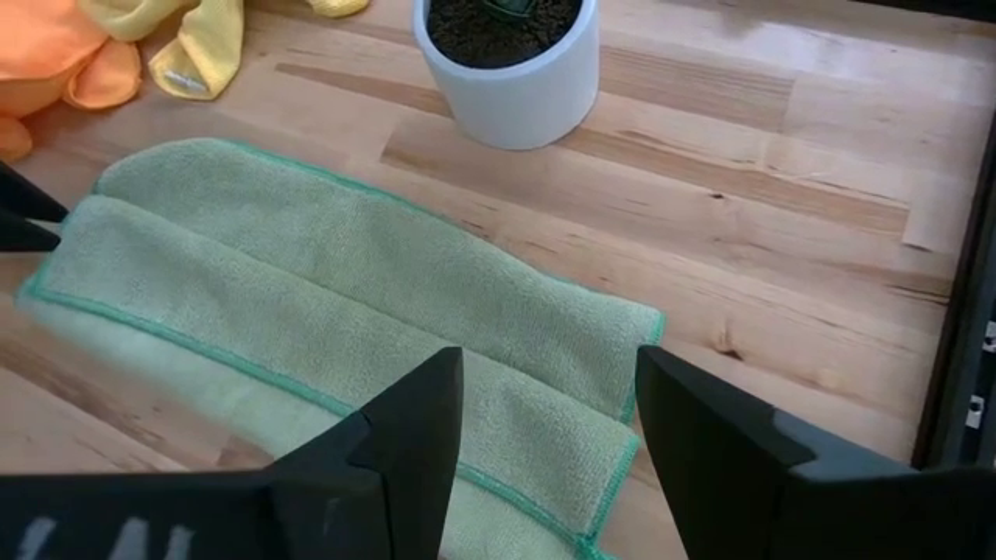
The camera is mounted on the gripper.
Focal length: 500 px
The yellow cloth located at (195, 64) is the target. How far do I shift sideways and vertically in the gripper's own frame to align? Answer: Go 239 millimetres left and 76 millimetres up.
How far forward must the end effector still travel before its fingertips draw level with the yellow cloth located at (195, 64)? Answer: Around 300 millimetres forward.
